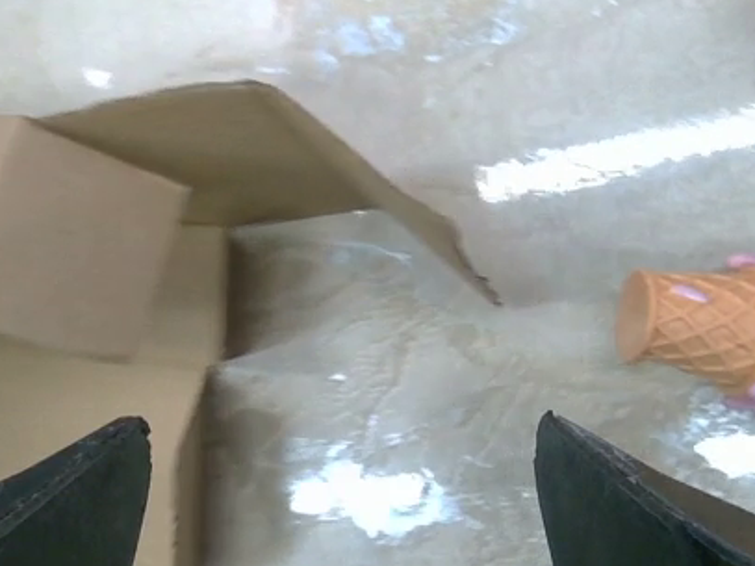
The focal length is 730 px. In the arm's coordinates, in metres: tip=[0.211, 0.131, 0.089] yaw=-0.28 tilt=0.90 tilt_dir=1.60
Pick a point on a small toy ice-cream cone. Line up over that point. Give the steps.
Small toy ice-cream cone: pixel (728, 329)
Spot straight below the gripper: (436, 394)
Offset right in the image ≈ 0.076 m
Offset up in the image ≈ 0.020 m
Image right, in the arm's axes = (cos(yaw), sin(yaw)) = (cos(-0.28), sin(-0.28)) = (0.961, -0.276)
Image up, in the arm's axes = (-sin(yaw), cos(yaw)) = (0.276, 0.961)
Move = offset right × image right + offset up × image up = 0.076 × (0.961, -0.276) + 0.020 × (0.276, 0.961) = (0.079, -0.002) m
New position = tip + move = (0.211, 0.131) + (0.079, -0.002) = (0.290, 0.129) m
Distance to move = √(0.079² + (-0.002)²) = 0.079 m
Already lined up (within 0.02 m)? 0.079 ≥ 0.02, so no
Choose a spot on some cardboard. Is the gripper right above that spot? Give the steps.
Cardboard: pixel (6, 255)
Spot straight below the gripper: (436, 394)
Offset right in the image ≈ -0.062 m
Offset up in the image ≈ 0.036 m
Image right, in the arm's axes = (cos(yaw), sin(yaw)) = (cos(-0.28), sin(-0.28)) = (0.961, -0.276)
Image up, in the arm's axes = (-sin(yaw), cos(yaw)) = (0.276, 0.961)
Move = offset right × image right + offset up × image up = -0.062 × (0.961, -0.276) + 0.036 × (0.276, 0.961) = (-0.050, 0.052) m
New position = tip + move = (0.211, 0.131) + (-0.050, 0.052) = (0.161, 0.183) m
Distance to move = √((-0.050)² + 0.052²) = 0.072 m
Lined up (within 0.02 m)? 0.072 ≥ 0.02, so no
